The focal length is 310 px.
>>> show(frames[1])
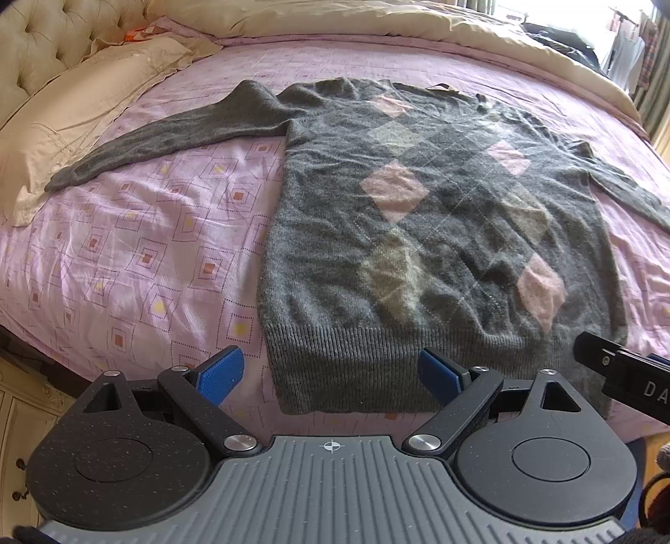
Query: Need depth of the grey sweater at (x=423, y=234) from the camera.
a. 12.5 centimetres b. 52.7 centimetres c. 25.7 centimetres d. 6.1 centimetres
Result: c
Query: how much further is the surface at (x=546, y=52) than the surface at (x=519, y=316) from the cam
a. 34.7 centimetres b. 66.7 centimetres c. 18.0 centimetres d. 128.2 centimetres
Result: a
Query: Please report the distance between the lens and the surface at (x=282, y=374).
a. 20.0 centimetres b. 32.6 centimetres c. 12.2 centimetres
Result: a
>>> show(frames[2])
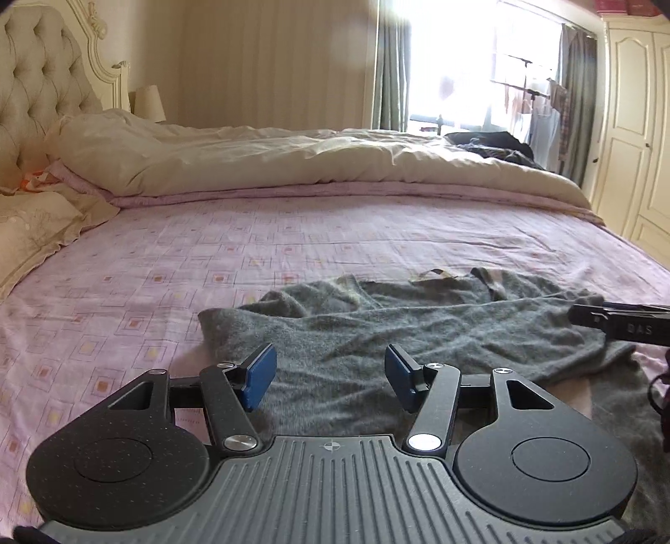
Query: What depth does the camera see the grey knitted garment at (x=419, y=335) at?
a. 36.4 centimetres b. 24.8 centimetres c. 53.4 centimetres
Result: b
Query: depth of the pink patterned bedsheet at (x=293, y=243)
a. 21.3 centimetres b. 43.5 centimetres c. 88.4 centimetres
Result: b
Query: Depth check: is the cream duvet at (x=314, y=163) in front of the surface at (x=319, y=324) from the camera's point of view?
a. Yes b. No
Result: b
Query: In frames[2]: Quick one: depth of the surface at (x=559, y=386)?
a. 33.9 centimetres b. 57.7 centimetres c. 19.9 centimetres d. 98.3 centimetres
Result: c
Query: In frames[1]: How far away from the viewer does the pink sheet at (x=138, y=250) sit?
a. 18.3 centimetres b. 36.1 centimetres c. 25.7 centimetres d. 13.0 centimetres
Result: c
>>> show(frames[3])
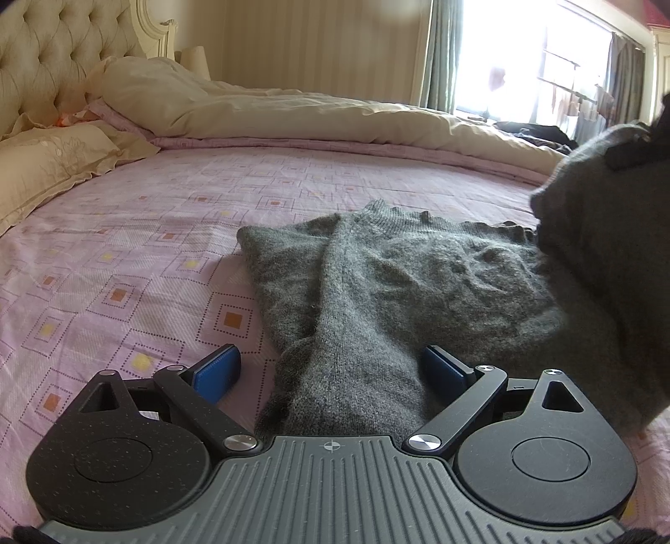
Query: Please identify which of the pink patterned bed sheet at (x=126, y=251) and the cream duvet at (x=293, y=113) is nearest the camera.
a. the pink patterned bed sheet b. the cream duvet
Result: a
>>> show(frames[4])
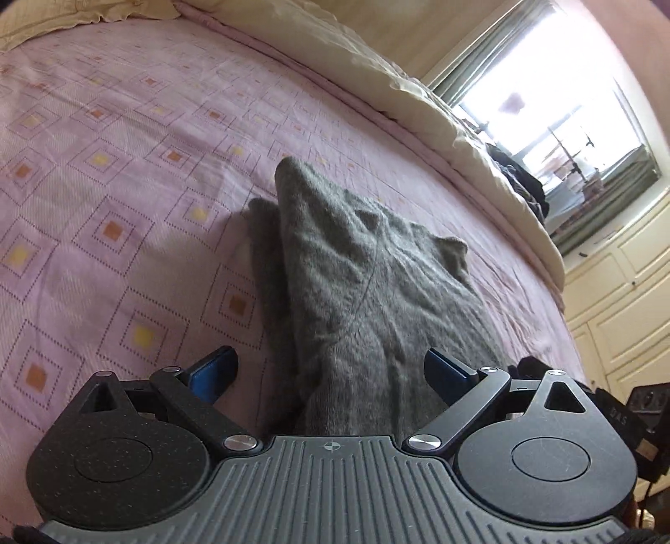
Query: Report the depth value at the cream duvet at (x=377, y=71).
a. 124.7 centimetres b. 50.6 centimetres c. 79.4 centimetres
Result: b
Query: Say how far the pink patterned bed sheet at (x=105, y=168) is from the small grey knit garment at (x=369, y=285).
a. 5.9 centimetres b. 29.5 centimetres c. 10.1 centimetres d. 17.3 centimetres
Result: d
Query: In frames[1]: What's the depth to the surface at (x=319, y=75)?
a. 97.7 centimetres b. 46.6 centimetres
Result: b
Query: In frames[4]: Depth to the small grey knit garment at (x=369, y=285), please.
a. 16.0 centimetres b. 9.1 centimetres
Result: a
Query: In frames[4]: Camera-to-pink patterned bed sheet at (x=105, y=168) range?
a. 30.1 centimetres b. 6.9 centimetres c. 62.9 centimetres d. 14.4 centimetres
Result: d
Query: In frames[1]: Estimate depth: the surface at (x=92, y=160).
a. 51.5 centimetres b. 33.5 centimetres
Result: b
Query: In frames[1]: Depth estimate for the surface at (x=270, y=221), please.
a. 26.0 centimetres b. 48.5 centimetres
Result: a
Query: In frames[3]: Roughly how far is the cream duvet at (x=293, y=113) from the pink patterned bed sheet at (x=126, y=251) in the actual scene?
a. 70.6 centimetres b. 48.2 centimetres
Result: b
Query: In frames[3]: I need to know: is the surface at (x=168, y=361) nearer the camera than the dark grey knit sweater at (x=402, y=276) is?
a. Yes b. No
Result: a
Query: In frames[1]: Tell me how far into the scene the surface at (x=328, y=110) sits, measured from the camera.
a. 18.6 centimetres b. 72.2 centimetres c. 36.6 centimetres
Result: c
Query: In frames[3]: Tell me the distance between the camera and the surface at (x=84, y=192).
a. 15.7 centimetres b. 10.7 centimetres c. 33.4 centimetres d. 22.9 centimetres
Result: c
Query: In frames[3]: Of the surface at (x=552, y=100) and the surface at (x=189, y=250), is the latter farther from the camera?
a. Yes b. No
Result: b
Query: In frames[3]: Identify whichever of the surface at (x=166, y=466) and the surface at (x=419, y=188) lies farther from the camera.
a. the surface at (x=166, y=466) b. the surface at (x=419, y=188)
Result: b
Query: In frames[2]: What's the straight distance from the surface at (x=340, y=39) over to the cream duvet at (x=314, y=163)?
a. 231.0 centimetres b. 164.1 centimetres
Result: b
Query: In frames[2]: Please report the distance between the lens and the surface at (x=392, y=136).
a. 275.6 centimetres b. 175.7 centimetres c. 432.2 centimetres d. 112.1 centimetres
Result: d
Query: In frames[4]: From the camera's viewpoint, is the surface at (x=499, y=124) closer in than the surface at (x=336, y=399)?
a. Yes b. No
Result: b
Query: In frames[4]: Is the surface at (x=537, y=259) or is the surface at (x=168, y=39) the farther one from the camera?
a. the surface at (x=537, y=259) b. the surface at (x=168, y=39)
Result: a
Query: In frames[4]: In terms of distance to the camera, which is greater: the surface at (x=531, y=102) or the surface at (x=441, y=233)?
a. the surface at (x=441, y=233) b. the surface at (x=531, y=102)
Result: b
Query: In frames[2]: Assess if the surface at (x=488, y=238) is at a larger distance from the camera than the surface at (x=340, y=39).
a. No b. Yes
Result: a
